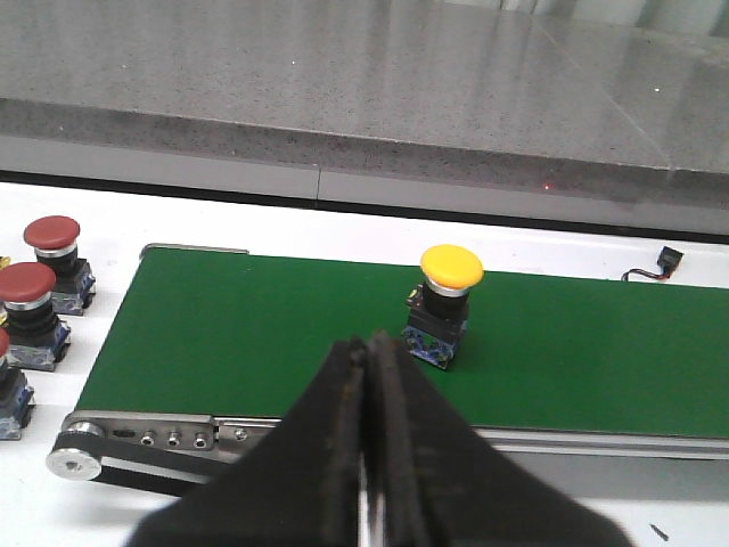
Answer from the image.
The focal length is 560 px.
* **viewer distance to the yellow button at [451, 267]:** 326 millimeters
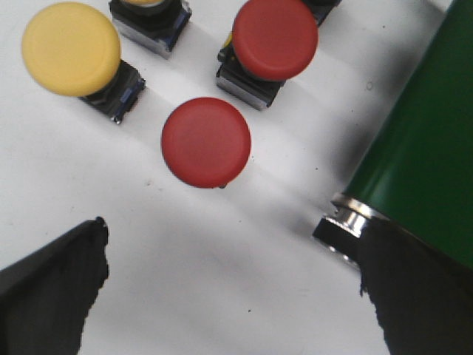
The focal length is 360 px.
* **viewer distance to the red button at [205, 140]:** 151 millimeters
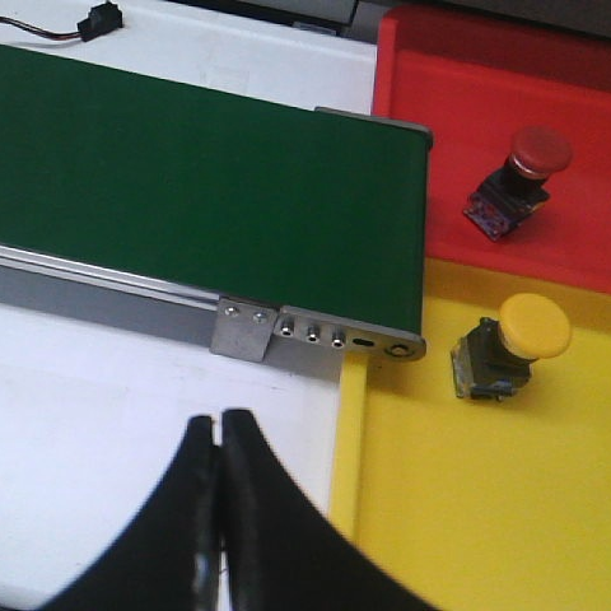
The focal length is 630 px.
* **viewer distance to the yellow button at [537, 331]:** 332 millimeters
